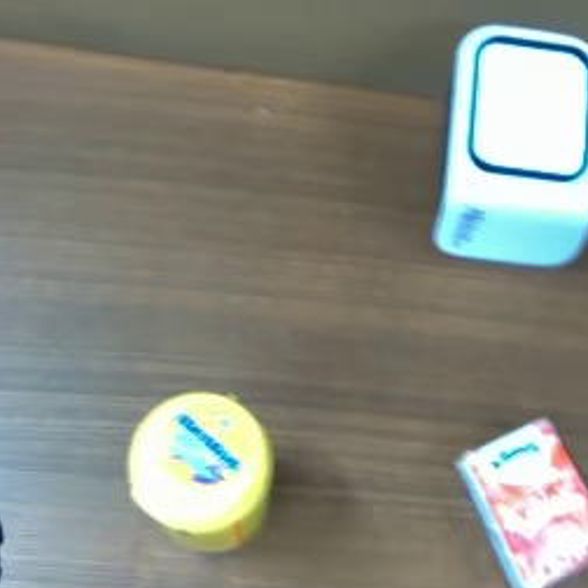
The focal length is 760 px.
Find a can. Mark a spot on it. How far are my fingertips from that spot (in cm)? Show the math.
Where the fingertips would meet: pixel (366, 519), depth ≈ 9.5 cm
Can: pixel (199, 470), depth ≈ 29.8 cm
Forward = object depth - fingertip depth = 29.8 - 9.5 = 20.3 cm
Right of the fingertips ≈ -6.8 cm
Down from the fingertips ≈ 5.2 cm
Distance = √(forward² + right² + down²) = √(20.3² + (-6.8)² + 5.2²) = 22.0 cm
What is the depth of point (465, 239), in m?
0.458
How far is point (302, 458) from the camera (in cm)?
40.5
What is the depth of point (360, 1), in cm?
48.6
